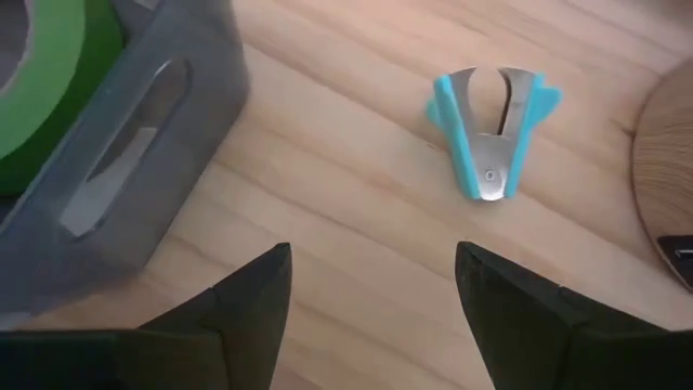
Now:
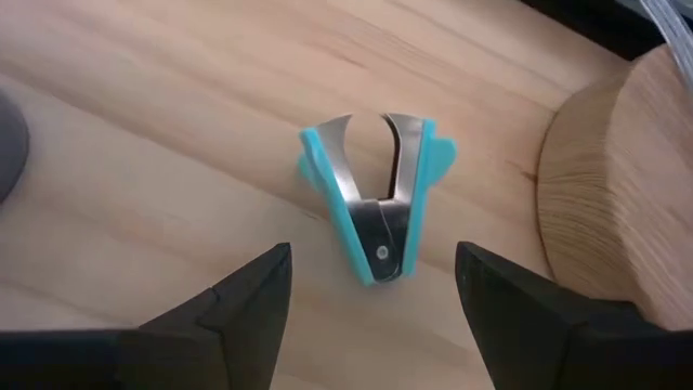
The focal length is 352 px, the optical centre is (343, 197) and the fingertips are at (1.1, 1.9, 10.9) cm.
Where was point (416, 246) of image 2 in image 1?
[518, 174]
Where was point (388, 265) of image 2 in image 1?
[493, 186]
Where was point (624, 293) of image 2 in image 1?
out of view
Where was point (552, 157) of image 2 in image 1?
[653, 113]
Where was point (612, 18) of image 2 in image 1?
out of view
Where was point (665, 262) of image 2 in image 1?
out of view
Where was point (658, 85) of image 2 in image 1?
out of view
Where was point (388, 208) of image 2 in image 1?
[497, 142]
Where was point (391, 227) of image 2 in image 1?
[498, 157]
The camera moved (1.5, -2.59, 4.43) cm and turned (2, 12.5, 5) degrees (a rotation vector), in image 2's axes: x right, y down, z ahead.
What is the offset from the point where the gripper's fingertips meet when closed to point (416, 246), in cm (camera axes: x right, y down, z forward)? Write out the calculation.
Same point in image 1: (518, 174)
Lens distortion: small
With the camera's turn undone = (518, 174) rotated by (-2, -12.5, -5) degrees = (428, 177)
Disparity in y = 177 − 246 = -69 px
Pixels from centre = 177 − 197 = -20 px
Depth = (focal length × move down − pixels from centre × move ahead) / disparity = (352 × (-2.59) − (-20) × 4.43) / (-69) = (-911.68 − (-88.6)) / (-69) = -823.08 / (-69) = 11.9 cm
Right of the camera = (x − centre x) × depth / focal length = (416 − 343) × 11.9 / 352 = 2.5 cm
Down from the camera = (y − centre y) × depth / focal length = (246 − 197) × 11.9 / 352 = 1.7 cm
From the fingertips = (right, down, depth) − fingertips = (2.5, 1.7, 11.9) − (1.1, 1.9, 10.9) = (1.4, -0.2, 1.0) cm
Is that point where the fingertips would close? maybe
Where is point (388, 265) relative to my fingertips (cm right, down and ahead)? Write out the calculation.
Same point in image 1: (493, 186)
Lens distortion: small
With the camera's turn undone = (493, 186) rotated by (-2, -12.5, -5) degrees = (408, 190)
Disparity in y = 190 − 265 = -75 px
Pixels from centre = 190 − 197 = -7 px
Depth = (focal length × move down − pixels from centre × move ahead) / disparity = (352 × (-2.59) − (-7) × 4.43) / (-75) = (-911.68 − (-31.01)) / (-75) = -880.67 / (-75) = 11.7 cm
Right of the camera = (x − centre x) × depth / focal length = (388 − 343) × 11.7 / 352 = 1.5 cm
Down from the camera = (y − centre y) × depth / focal length = (265 − 197) × 11.7 / 352 = 2.3 cm
From the fingertips = (right, down, depth) − fingertips = (1.5, 2.3, 11.7) − (1.1, 1.9, 10.9) = (0.4, 0.4, 0.8) cm
Is that point where the fingertips would close? maybe
